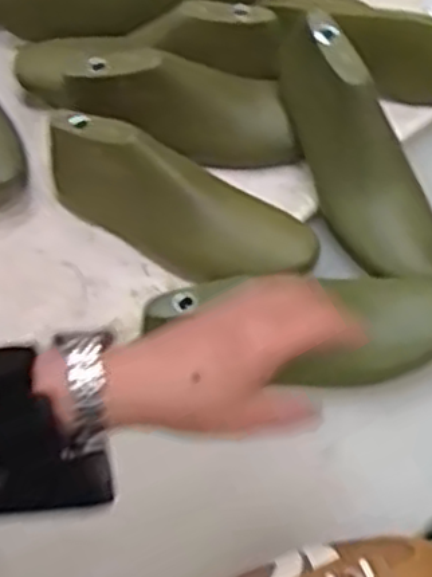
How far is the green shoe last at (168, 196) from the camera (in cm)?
69.5
